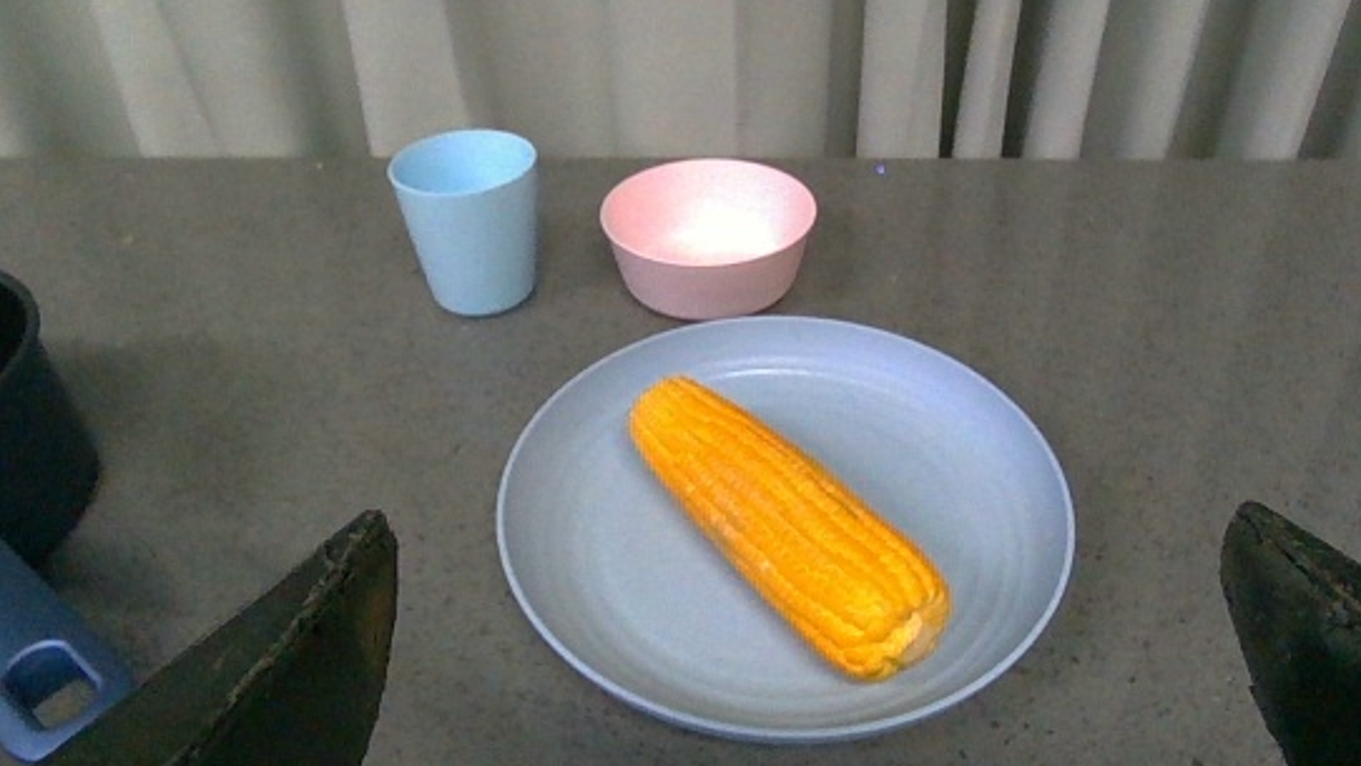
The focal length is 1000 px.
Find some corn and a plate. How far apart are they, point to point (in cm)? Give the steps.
Corn: at (842, 576), depth: about 33.5 cm
Plate: at (613, 576), depth: about 38.5 cm
Offset in the image plane: about 8.3 cm
Depth offset = 38.5 - 33.5 = 5.0 cm
Distance = sqrt(offset in the image plane^2 + depth offset^2) = sqrt(8.3^2 + 5.0^2) = 9.7 cm
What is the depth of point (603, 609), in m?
0.372
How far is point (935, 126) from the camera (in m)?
0.695
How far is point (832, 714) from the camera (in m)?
0.334
